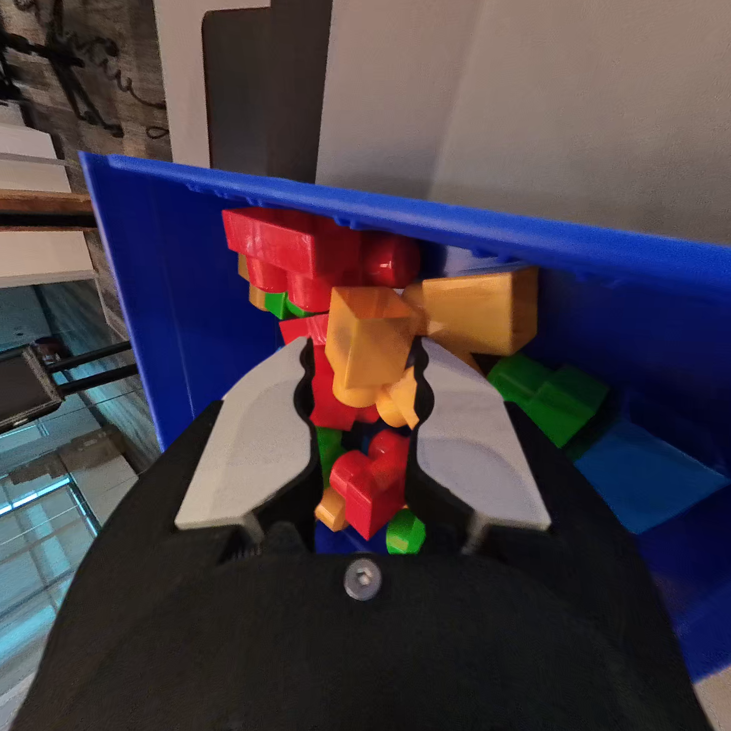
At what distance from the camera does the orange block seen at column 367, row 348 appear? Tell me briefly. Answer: About 13.2 cm.
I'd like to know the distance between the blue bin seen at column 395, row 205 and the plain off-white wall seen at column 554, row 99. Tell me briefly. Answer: Around 11.0 cm, point to point.
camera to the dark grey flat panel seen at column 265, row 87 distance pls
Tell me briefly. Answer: Maybe 19.1 cm.
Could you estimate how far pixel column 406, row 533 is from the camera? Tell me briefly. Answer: About 16.3 cm from the camera.
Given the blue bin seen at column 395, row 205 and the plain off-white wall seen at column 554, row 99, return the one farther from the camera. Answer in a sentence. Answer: The plain off-white wall is deeper.
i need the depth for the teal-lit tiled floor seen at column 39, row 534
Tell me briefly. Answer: Roughly 408.9 cm.
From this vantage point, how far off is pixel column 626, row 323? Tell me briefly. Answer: Roughly 12.1 cm.
